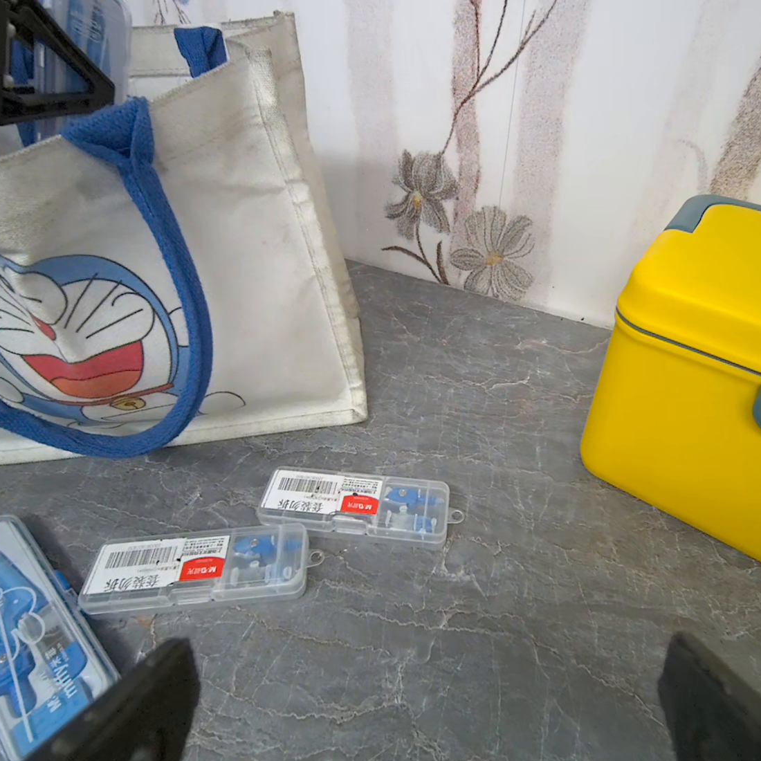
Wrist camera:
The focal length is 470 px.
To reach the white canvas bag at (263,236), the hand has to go left.
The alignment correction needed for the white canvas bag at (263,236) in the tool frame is 4 inches left and 2 inches up.
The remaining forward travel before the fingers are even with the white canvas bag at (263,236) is 9 inches.
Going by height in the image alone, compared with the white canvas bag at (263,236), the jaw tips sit lower.
